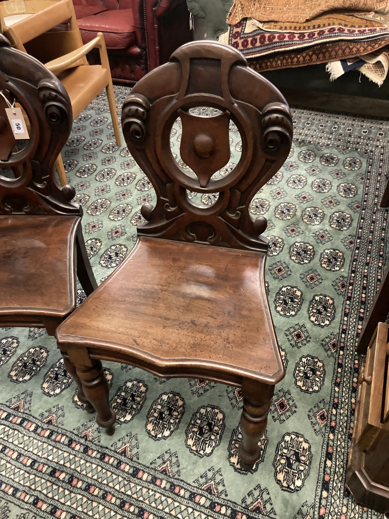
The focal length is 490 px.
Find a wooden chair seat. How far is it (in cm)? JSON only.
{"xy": [182, 314], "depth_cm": 120.0}
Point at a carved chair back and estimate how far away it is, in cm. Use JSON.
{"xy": [206, 144], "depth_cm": 119.4}
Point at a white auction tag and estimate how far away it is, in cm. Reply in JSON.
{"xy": [17, 123], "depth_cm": 134.9}
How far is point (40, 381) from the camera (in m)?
1.552
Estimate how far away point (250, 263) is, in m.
1.323
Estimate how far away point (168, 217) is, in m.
1.355
